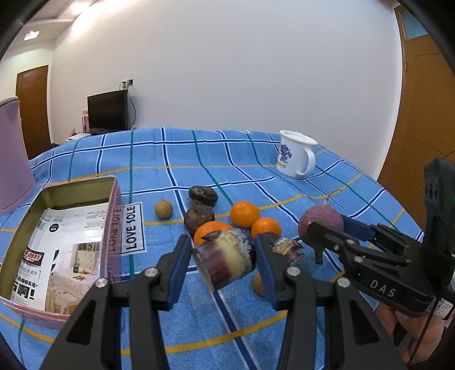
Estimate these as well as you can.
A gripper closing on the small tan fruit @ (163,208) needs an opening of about 0.025 metres.
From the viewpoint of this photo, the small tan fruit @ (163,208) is 0.219 metres away.
